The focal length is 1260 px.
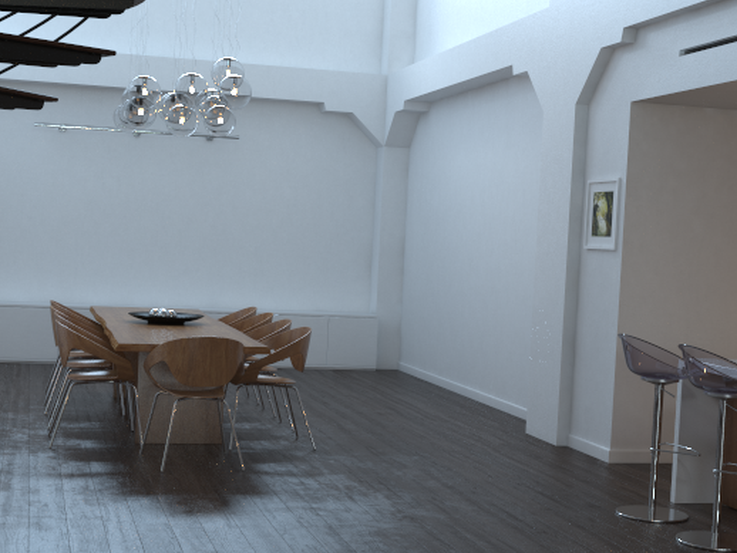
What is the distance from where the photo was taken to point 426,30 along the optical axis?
14015 millimetres

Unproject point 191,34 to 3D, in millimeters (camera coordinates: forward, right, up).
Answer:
(14064, -1970, 2684)

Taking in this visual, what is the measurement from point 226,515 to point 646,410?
356 centimetres

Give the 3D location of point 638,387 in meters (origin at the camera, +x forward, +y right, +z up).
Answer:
(8.82, 1.88, -0.78)

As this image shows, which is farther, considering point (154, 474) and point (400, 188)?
point (400, 188)

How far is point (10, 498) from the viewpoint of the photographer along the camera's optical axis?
6690 mm

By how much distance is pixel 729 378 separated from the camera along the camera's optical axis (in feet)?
20.5

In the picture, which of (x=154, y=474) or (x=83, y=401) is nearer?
(x=154, y=474)

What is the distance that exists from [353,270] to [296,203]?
1.02 meters

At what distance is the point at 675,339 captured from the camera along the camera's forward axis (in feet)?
29.1

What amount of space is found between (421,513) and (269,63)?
8469 mm

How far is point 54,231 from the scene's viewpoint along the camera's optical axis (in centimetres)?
1376

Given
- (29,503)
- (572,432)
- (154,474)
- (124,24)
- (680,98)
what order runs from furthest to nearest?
(124,24) > (572,432) > (680,98) > (154,474) > (29,503)

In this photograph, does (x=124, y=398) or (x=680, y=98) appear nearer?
(x=680, y=98)

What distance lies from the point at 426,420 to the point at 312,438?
1.94 m

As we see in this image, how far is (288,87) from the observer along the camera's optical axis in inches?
554

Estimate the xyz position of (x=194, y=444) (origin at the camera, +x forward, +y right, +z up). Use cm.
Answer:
(870, -121, -116)

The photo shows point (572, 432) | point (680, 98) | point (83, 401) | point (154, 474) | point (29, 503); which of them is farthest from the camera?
point (83, 401)

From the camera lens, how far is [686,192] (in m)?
8.86

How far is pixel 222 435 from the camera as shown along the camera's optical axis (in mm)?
8354

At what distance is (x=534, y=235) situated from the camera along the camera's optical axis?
35.4ft

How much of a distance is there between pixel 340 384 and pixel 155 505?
611 centimetres

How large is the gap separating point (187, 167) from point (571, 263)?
599cm
